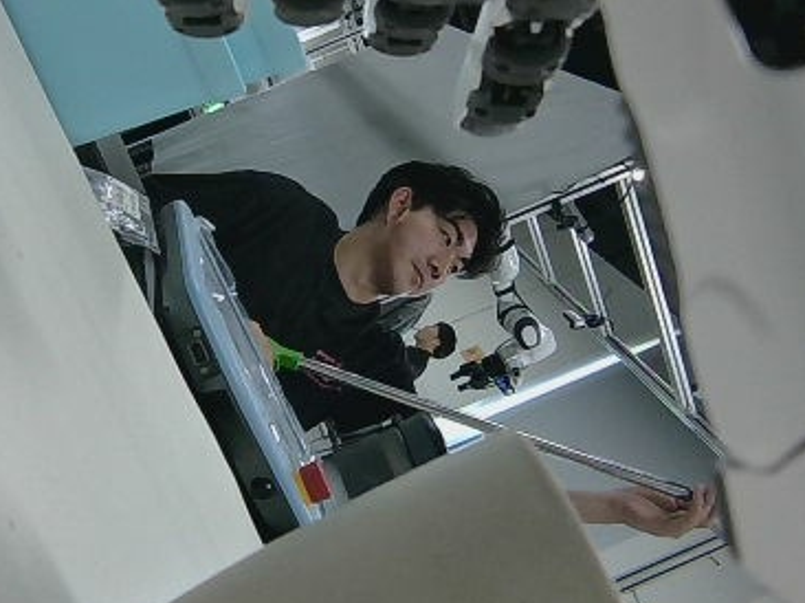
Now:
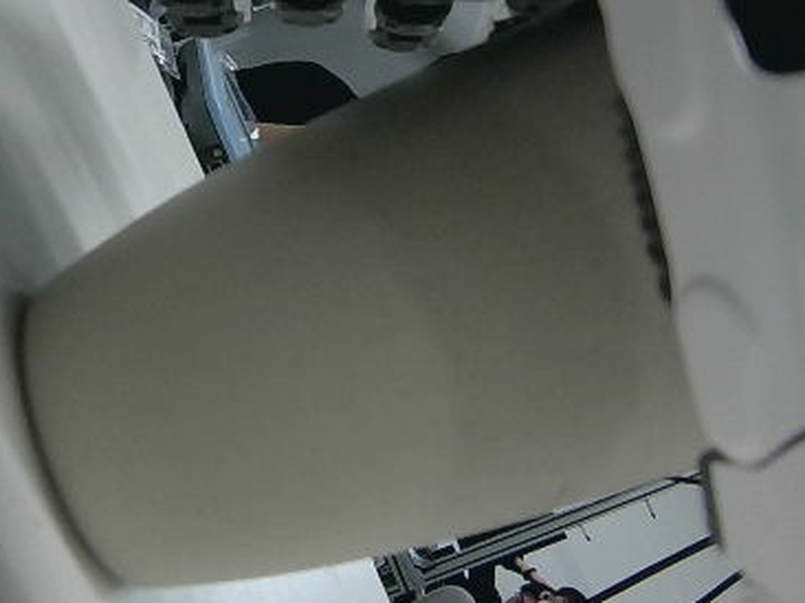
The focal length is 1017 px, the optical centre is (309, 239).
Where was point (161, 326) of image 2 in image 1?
out of view
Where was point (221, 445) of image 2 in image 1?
out of view
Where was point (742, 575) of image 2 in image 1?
on the gripper
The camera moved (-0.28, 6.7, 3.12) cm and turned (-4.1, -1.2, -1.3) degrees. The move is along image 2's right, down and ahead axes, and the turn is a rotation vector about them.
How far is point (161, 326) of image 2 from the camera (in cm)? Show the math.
Same point in image 1: out of view, so can't triangulate
Depth by eye: about 13.1 cm
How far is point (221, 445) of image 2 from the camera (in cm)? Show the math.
Same point in image 1: out of view, so can't triangulate
Depth by eye: about 12.9 cm
